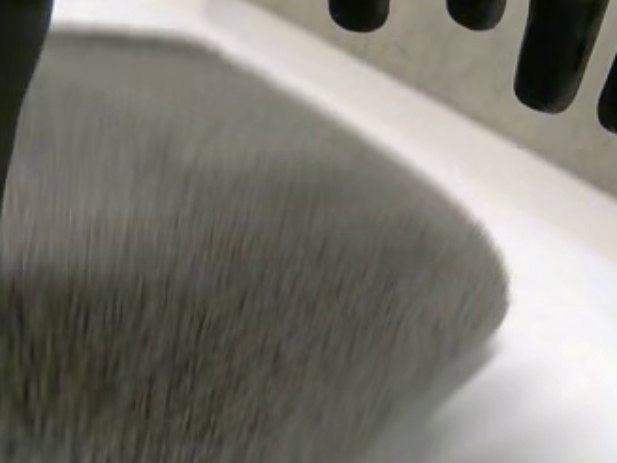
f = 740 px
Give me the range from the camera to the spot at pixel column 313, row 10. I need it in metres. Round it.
0.82
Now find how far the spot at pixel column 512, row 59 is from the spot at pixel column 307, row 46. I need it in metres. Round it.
0.21
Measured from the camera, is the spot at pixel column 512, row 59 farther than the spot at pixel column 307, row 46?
no
